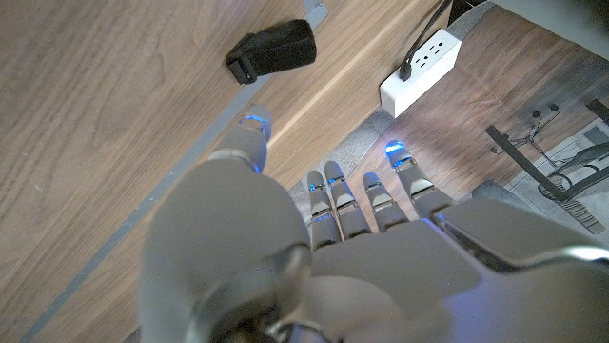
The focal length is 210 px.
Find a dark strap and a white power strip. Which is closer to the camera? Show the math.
Dark strap: at (276, 50), depth ≈ 20.1 cm
White power strip: at (434, 58), depth ≈ 37.7 cm
Compare the depths: 20.1 < 37.7
Closer to the camera: dark strap
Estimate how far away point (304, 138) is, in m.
0.40
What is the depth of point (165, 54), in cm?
18.8
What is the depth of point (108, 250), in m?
0.33
